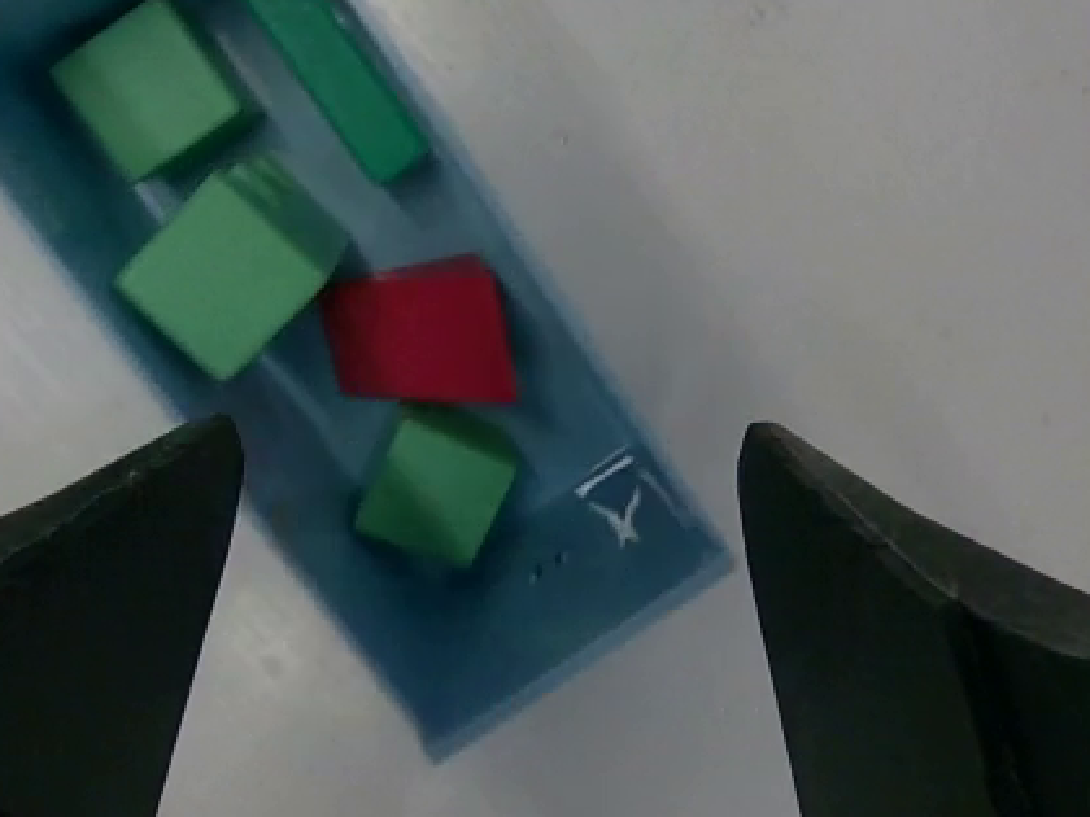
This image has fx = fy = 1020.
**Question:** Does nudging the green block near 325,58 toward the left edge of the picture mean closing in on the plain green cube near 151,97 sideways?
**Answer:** yes

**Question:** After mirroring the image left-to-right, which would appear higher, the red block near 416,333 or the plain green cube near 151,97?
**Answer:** the plain green cube

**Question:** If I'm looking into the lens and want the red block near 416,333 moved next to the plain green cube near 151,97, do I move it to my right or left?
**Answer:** right

